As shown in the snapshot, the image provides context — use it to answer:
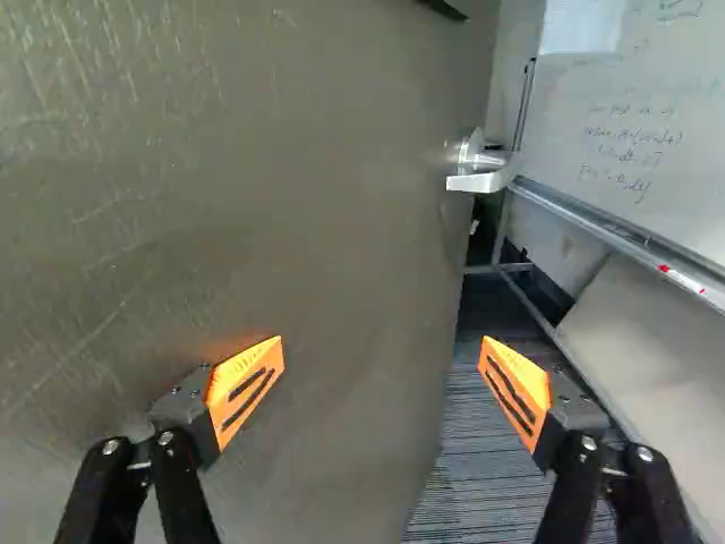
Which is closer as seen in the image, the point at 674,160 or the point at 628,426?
the point at 674,160

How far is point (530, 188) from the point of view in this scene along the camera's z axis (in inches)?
53.23

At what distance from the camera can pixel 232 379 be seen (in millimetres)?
137

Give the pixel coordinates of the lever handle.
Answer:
[486, 171]

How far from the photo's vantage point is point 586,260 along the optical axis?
1408mm

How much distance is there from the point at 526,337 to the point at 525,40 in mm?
2035

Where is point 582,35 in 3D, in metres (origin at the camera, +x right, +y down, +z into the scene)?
(0.778, -0.918, 0.959)

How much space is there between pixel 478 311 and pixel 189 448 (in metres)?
1.674

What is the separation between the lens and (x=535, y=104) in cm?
128.3

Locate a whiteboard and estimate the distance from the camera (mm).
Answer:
[634, 125], 804 mm

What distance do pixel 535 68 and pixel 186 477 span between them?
1.797 m

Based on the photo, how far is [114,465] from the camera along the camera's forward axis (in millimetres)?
94

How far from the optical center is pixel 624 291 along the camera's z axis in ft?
3.380

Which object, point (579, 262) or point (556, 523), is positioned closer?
point (556, 523)

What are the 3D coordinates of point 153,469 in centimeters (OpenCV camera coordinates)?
(-7.7, 6.5, 9.3)

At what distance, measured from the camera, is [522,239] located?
203.1 centimetres

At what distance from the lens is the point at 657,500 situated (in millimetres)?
81

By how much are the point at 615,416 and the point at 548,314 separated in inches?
24.58
